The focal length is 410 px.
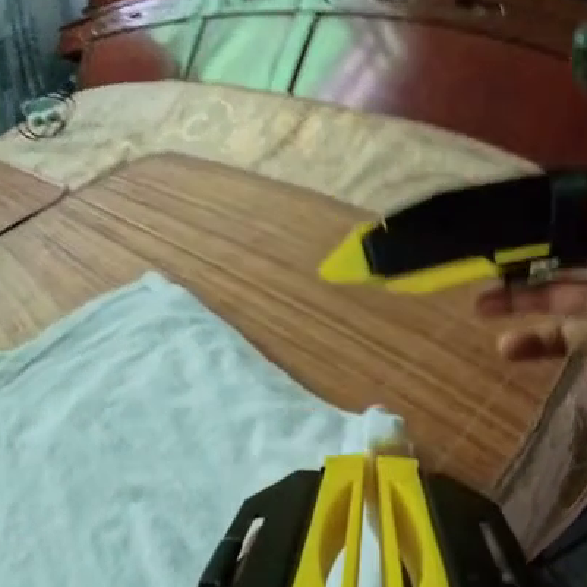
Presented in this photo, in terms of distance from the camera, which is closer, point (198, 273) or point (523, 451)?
point (523, 451)

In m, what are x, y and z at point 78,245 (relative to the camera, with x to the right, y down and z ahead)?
(-0.413, -0.121, 0.787)

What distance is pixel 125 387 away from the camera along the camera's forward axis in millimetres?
445

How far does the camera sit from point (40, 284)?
702mm

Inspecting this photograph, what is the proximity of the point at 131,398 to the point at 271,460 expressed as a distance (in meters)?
0.182

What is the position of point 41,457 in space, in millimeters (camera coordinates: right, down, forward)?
(-283, 149, 391)

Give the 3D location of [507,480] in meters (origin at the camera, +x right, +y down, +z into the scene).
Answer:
(0.215, 0.176, 0.346)

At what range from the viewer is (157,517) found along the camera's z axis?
31.9 cm

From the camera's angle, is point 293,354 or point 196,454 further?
point 293,354

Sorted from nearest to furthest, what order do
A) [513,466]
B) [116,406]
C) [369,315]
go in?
[513,466] → [116,406] → [369,315]

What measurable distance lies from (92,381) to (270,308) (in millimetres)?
239

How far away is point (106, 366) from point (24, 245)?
55.6 centimetres

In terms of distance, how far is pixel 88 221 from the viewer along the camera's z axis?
0.861 metres

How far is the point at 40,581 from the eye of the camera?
0.928 feet

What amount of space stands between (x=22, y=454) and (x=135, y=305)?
0.239 meters

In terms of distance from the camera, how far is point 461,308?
0.528 meters

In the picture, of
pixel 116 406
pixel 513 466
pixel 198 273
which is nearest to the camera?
pixel 513 466

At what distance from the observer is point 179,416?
400mm

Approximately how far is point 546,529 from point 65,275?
2.746ft

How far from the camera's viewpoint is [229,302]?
1.905 ft

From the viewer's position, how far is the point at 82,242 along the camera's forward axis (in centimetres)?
79.3

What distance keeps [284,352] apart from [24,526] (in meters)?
0.345
